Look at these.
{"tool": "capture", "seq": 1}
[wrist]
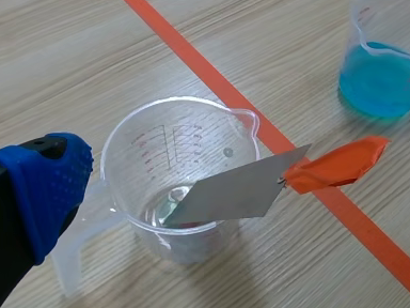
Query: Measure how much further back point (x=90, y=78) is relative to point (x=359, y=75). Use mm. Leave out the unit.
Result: 60
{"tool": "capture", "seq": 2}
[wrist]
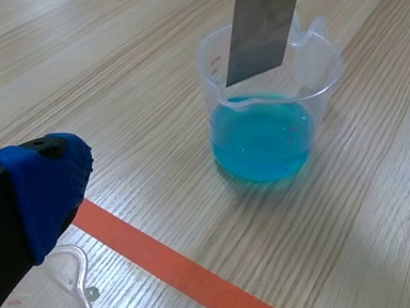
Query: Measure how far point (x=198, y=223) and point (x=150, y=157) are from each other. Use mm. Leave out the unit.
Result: 72
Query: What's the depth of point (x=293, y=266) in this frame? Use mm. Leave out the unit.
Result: 258
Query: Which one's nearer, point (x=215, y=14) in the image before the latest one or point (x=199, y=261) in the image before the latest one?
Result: point (x=199, y=261) in the image before the latest one
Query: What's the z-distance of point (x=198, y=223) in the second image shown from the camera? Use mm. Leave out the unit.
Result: 282
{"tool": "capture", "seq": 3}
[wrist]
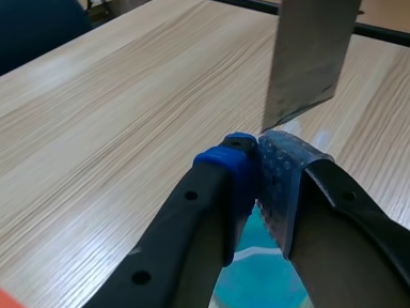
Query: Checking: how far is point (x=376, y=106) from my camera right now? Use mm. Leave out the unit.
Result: 452
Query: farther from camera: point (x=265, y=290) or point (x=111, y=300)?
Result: point (x=265, y=290)
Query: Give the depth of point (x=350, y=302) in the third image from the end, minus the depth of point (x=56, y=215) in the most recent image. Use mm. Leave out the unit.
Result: -63
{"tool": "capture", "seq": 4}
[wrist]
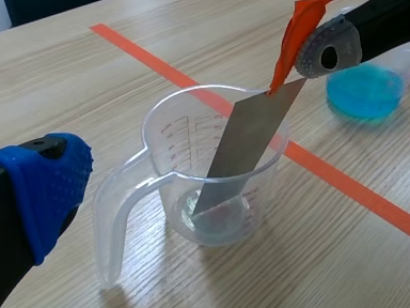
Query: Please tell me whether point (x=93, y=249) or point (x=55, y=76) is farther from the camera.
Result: point (x=55, y=76)
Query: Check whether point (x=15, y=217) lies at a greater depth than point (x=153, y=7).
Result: Nope.
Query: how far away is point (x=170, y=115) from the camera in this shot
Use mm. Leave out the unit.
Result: 297
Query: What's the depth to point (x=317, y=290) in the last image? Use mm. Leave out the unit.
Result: 281
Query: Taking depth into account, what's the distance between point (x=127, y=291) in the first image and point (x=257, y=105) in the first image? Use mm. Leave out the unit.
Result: 193
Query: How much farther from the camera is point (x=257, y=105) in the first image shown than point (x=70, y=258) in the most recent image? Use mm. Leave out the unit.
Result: 84
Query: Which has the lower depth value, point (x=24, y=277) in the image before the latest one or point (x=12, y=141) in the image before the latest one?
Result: point (x=24, y=277) in the image before the latest one
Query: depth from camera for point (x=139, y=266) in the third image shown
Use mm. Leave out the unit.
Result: 73
